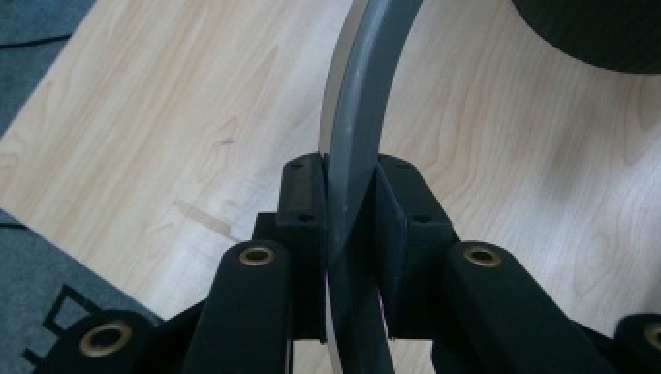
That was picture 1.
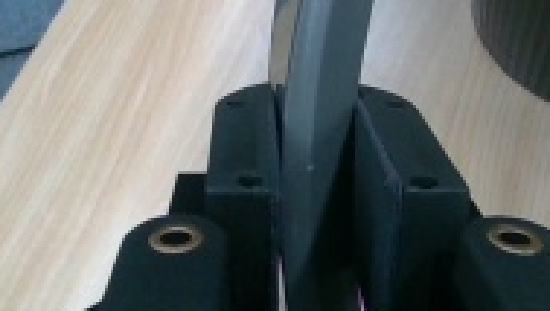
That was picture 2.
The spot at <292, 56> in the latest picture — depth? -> 9.4 cm
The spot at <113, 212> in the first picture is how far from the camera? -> 33.9 cm
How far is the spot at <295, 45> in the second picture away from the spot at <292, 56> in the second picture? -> 0.2 cm
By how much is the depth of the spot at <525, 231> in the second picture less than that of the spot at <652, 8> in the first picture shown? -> 17.7 cm
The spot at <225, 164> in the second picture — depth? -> 8.4 cm
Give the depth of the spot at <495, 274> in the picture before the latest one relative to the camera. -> 7.0 cm
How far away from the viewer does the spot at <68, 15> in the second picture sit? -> 55.5 cm
